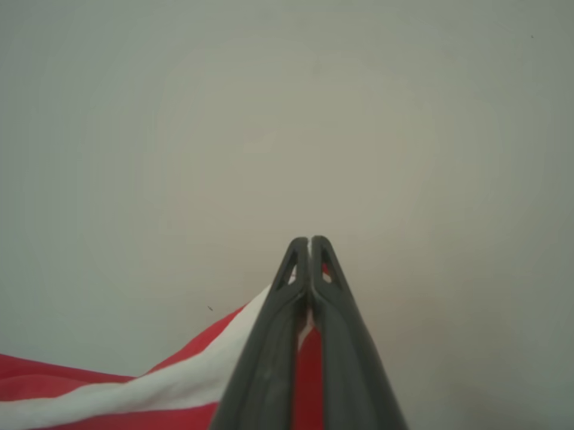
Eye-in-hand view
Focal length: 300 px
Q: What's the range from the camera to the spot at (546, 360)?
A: About 24.0 centimeters.
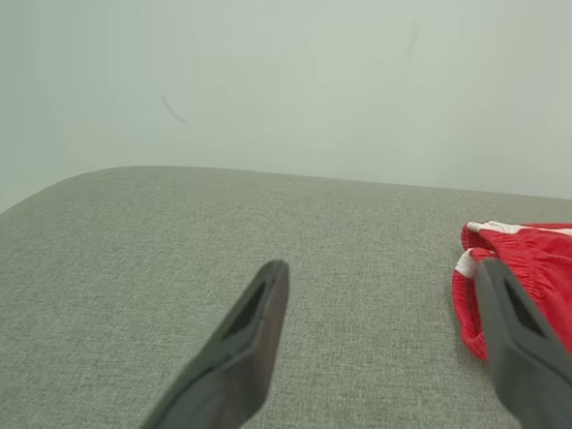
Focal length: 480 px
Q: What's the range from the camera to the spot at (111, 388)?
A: About 22.9 centimeters.
